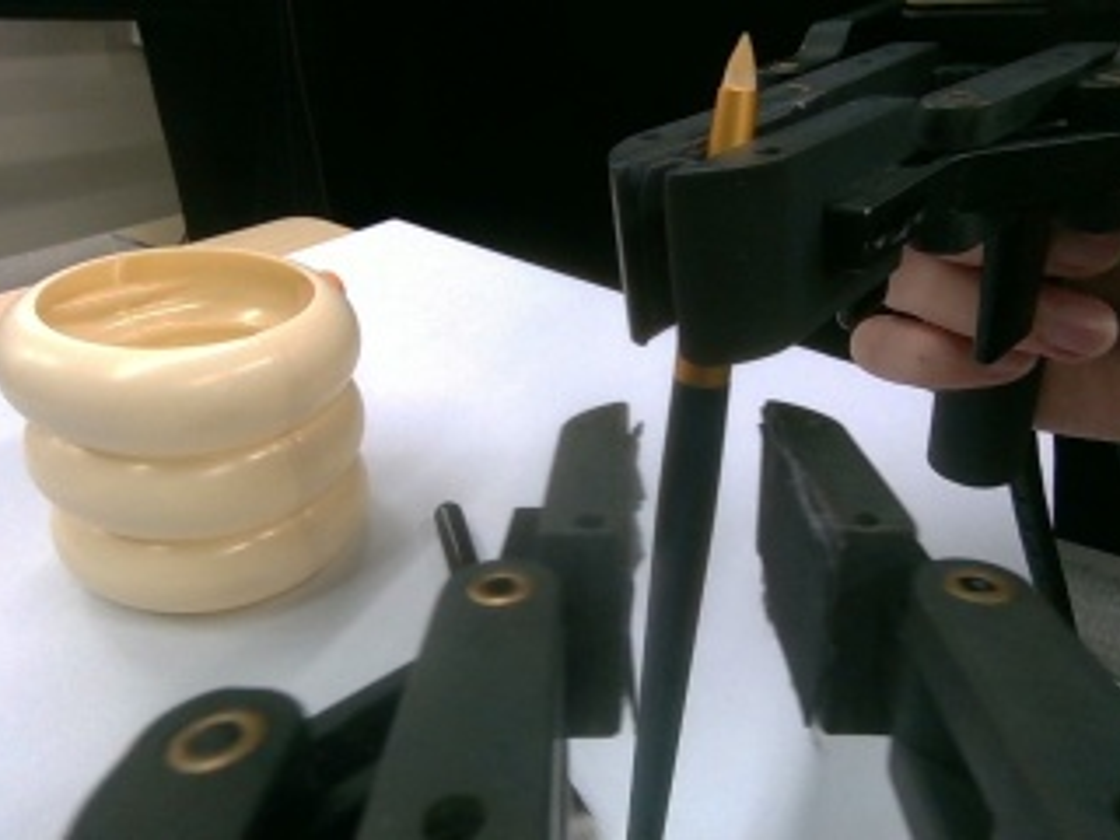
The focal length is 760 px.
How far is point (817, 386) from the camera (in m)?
0.459
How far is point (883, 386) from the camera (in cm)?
47.2
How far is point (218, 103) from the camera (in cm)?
118.1
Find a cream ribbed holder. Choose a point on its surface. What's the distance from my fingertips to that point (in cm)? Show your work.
Where the fingertips would meet: pixel (692, 464), depth ~ 11.2 cm
Cream ribbed holder: pixel (176, 351), depth ~ 20.6 cm
Ahead = object depth - fingertip depth = 20.6 - 11.2 = 9.4 cm
Right of the fingertips ~ -13.2 cm
Down from the fingertips ~ -2.5 cm
Straight-line distance = sqrt(ahead**2 + right**2 + down**2) = sqrt(9.4**2 + (-13.2)**2 + (-2.5)**2) = 16.4 cm
